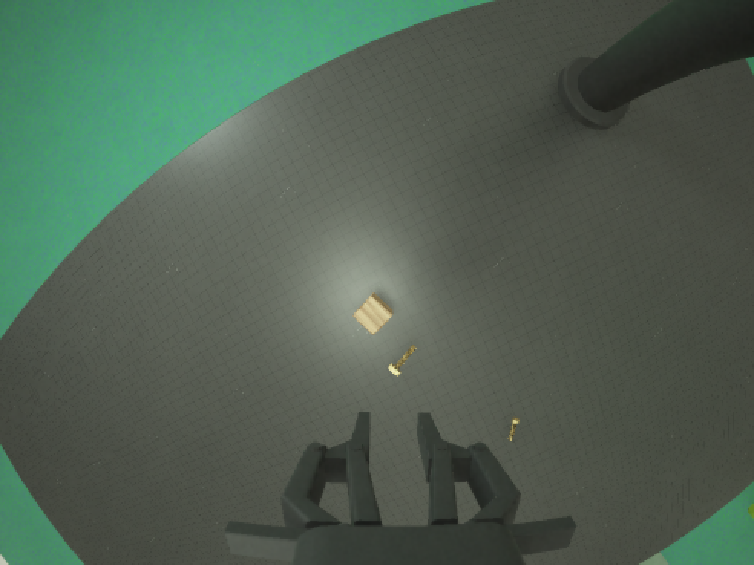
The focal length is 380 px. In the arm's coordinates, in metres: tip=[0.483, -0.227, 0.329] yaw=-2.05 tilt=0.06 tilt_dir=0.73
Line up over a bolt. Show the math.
Bolt: at (400, 362)
Where the gripper would land: (396, 320)
Offset right in the image ~ 0.006 m
Offset up in the image ~ -0.044 m
Image right, in the arm's axes = (cos(yaw), sin(yaw)) = (cos(-2.05), sin(-2.05)) = (-0.461, -0.887)
Image up, in the arm's axes = (-sin(yaw), cos(yaw)) = (0.887, -0.461)
Move = offset right * image right + offset up * image up = 0.006 * (-0.461, -0.887) + (-0.044) * (0.887, -0.461) = (-0.042, 0.015) m
Goal = tip + move = (0.483, -0.227) + (-0.042, 0.015) = (0.441, -0.212) m
Distance to move = sqrt((-0.042)**2 + 0.015**2) = 0.045 m
Lined up before moving (within 0.02 m)? 0.045 >= 0.02, so no
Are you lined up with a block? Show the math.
Block: at (373, 313)
Where the gripper would land: (396, 320)
Offset right in the image ~ -0.023 m
Offset up in the image ~ 0.012 m
Image right, in the arm's axes = (cos(yaw), sin(yaw)) = (cos(-2.05), sin(-2.05)) = (-0.461, -0.887)
Image up, in the arm's axes = (-sin(yaw), cos(yaw)) = (0.887, -0.461)
Move = offset right * image right + offset up * image up = -0.023 * (-0.461, -0.887) + 0.012 * (0.887, -0.461) = (0.021, 0.015) m
Goal = tip + move = (0.483, -0.227) + (0.021, 0.015) = (0.504, -0.212) m
Distance to move = sqrt(0.021**2 + 0.015**2) = 0.026 m
Lined up (within 0.02 m)? 0.026 >= 0.02, so no
